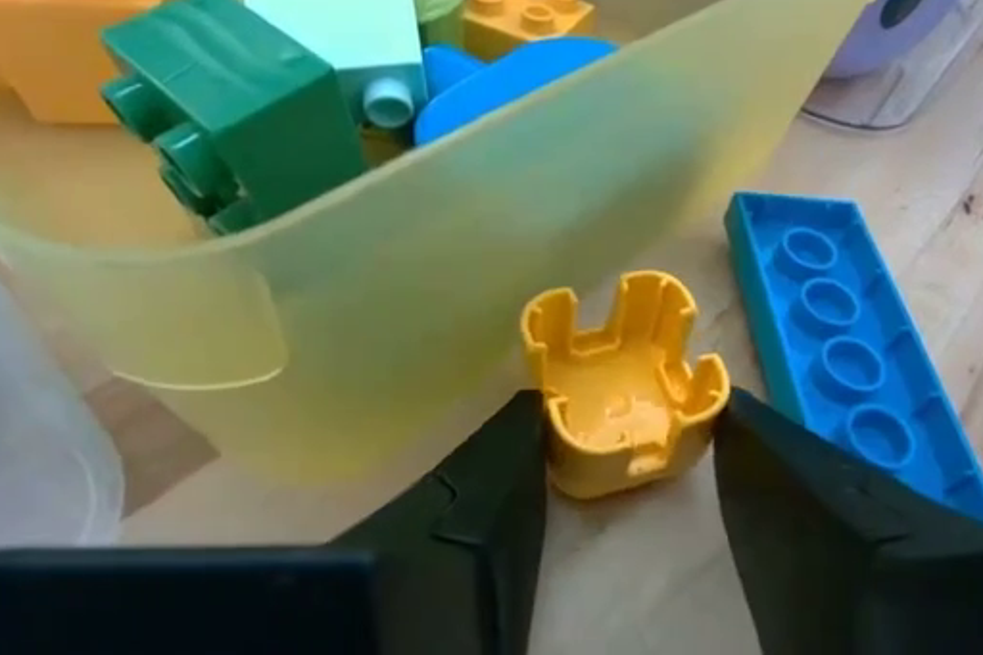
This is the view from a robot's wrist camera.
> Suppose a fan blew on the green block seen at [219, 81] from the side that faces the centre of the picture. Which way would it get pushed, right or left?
left
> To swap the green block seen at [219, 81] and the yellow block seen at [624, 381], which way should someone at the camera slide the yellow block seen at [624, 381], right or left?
left
